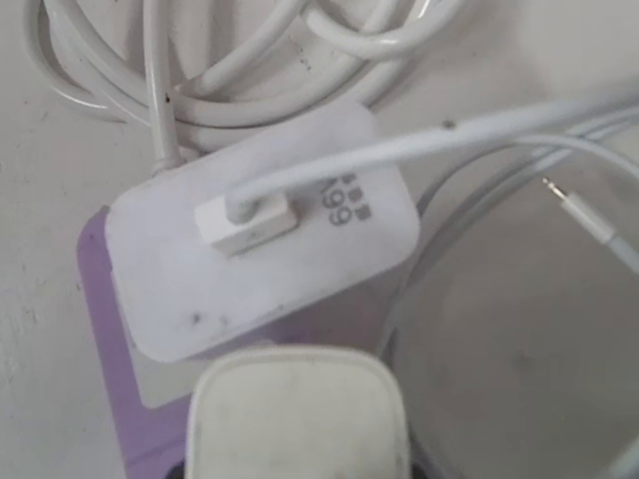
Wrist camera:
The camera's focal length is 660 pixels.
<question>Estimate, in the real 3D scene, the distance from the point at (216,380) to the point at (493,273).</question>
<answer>I'd say 5 inches.</answer>
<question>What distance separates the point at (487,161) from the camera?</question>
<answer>It's about 8 inches away.</answer>
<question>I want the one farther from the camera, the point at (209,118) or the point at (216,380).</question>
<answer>The point at (209,118), I'd say.</answer>
